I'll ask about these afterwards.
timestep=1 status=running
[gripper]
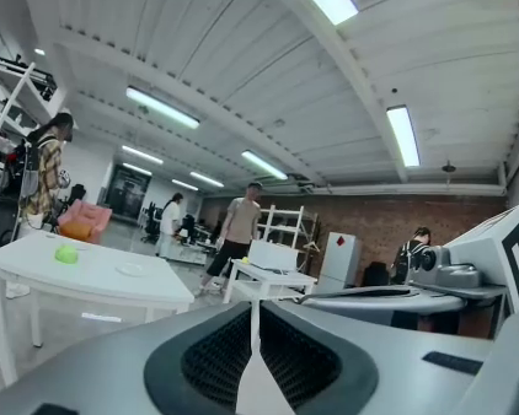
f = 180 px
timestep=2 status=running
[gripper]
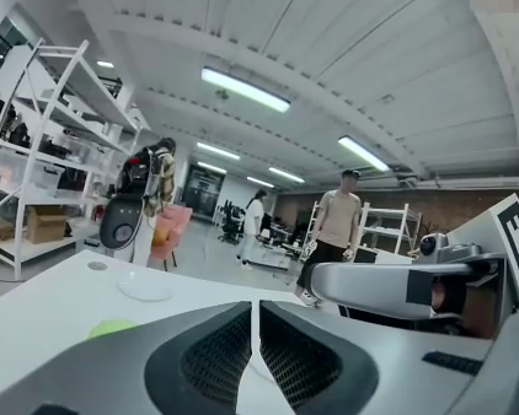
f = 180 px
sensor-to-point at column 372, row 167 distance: 3.98 m
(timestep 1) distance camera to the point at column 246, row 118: 3.00 m
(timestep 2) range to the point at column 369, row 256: 3.38 m
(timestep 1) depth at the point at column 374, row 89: 1.69 m
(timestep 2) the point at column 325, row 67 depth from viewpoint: 1.86 m
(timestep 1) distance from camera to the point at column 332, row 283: 3.17 m
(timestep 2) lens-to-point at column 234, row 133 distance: 4.57 m
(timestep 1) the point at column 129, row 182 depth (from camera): 5.47 m
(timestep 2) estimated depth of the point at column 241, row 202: 5.96 m
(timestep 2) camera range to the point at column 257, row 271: 3.52 m
